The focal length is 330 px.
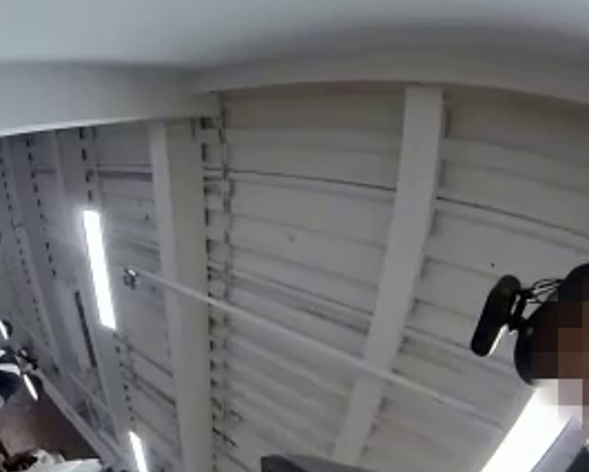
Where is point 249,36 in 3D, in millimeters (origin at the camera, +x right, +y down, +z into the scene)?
(-133, -771, 1226)

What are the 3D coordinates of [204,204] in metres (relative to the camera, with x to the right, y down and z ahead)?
(-0.697, -0.261, 2.606)

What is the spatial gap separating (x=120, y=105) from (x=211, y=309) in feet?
6.306

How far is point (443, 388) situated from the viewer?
1.893 meters

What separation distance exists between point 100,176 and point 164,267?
5.099 ft

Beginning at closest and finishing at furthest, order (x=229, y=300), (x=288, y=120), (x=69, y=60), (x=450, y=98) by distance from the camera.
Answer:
(x=69, y=60), (x=450, y=98), (x=288, y=120), (x=229, y=300)

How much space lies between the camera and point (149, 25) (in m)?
0.966

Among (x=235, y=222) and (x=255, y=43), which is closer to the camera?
(x=255, y=43)

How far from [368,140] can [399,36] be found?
2.405ft

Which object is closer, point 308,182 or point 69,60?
point 69,60

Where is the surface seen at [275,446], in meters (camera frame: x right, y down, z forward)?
(-0.072, 1.953, 2.775)

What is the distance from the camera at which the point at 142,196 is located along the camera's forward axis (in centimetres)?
289.6

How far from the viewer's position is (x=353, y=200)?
201.4 cm

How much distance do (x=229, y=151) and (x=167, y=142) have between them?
0.442 metres

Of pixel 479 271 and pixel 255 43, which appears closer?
pixel 255 43

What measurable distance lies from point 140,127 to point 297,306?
2.048m

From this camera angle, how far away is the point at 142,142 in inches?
108.10

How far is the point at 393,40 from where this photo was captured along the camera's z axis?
4.046 feet

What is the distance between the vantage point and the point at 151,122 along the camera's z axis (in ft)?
7.136

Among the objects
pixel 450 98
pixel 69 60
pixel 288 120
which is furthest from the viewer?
pixel 288 120

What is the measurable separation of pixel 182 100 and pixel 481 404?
8.171ft

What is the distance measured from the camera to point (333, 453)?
2.452 meters

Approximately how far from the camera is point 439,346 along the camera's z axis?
187.2 cm
